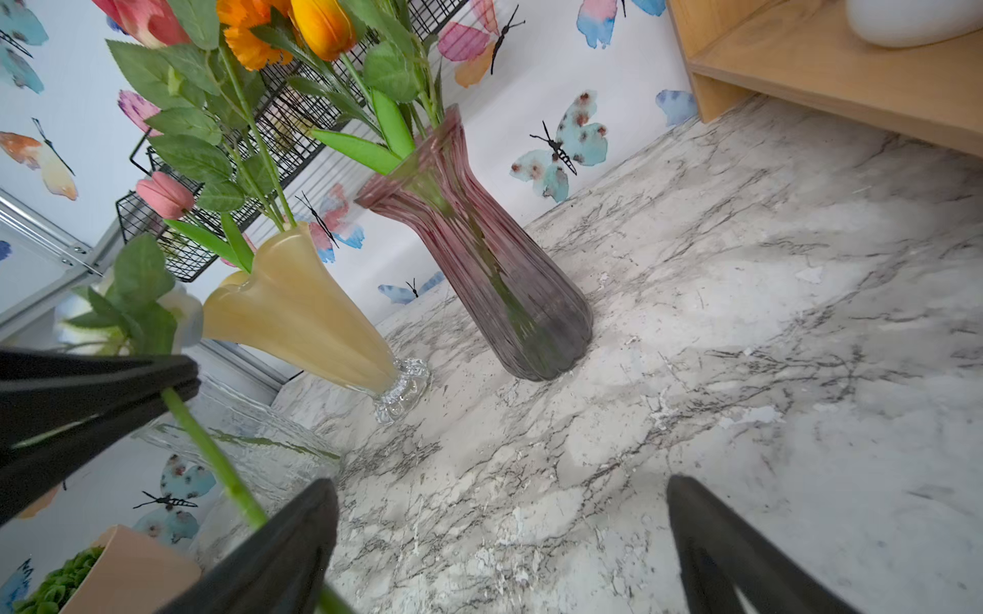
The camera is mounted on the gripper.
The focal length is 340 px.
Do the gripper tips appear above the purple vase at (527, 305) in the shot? no
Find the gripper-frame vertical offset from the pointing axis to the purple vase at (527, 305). down by 3.7 centimeters
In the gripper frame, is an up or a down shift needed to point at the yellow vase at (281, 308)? down
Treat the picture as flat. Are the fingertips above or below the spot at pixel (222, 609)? above
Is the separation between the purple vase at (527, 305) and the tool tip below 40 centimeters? yes
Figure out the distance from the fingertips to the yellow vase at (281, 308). 30.3 centimeters
